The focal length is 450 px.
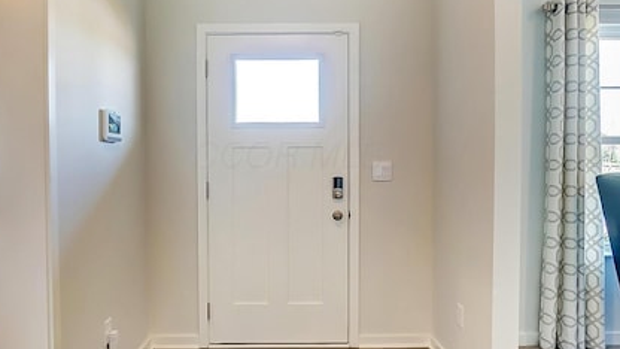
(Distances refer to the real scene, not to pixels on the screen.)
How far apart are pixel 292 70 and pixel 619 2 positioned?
2083 mm

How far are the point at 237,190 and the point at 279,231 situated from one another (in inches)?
14.8

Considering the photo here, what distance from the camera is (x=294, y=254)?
2.86 metres

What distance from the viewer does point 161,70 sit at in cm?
275

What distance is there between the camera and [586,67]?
2.70m

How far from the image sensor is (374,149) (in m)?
2.84

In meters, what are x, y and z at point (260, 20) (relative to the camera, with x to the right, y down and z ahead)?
(-0.32, -0.97, 2.75)

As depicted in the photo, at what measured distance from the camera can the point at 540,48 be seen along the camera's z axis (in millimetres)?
2817

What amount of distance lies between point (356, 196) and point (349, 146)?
31cm

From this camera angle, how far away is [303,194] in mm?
2835

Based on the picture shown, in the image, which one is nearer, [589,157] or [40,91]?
[40,91]

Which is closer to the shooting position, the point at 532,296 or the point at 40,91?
the point at 40,91

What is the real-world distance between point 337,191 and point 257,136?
0.62 metres

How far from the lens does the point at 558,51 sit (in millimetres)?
2700

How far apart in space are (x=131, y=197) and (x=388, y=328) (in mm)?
1779

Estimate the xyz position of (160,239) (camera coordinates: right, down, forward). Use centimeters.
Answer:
(-96, 41, 281)

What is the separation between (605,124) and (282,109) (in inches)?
82.8

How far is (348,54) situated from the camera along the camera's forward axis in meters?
2.80

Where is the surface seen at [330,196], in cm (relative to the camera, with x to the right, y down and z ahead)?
(12, 13, 284)

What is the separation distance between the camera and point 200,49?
108 inches
